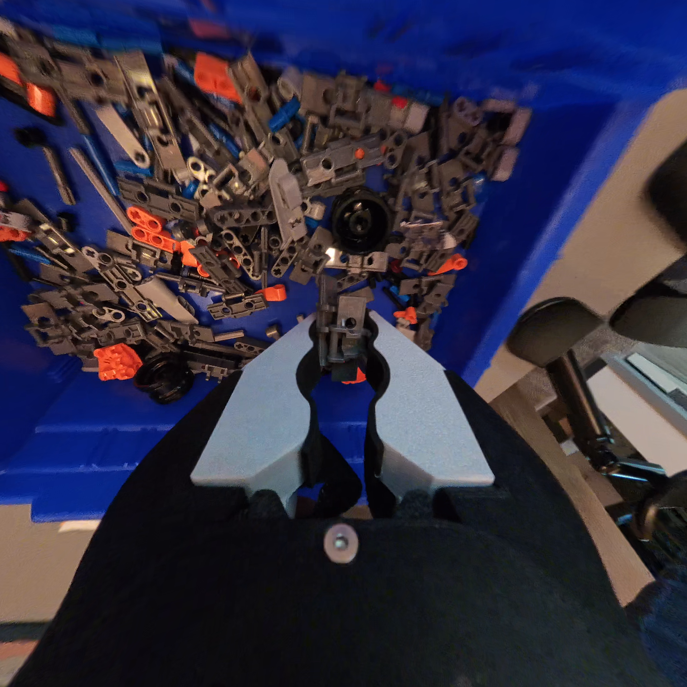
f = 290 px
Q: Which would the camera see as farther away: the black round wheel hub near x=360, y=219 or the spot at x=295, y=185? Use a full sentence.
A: Between the spot at x=295, y=185 and the black round wheel hub near x=360, y=219, the one that lies farther from the camera is the black round wheel hub near x=360, y=219.
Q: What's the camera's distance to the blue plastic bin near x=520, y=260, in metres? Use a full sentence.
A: The blue plastic bin near x=520, y=260 sits 0.142 metres from the camera.
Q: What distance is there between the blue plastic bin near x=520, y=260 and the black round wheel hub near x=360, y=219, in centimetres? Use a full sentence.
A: The segment joining the blue plastic bin near x=520, y=260 and the black round wheel hub near x=360, y=219 has a length of 8.3 centimetres.
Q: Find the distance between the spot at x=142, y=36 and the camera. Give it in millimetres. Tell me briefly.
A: The depth of the spot at x=142, y=36 is 104 millimetres.
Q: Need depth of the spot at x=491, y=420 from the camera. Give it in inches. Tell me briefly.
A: The spot at x=491, y=420 sits 3.0 inches from the camera.
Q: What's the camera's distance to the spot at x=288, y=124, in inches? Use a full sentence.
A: Measured from the camera, the spot at x=288, y=124 is 5.0 inches away.
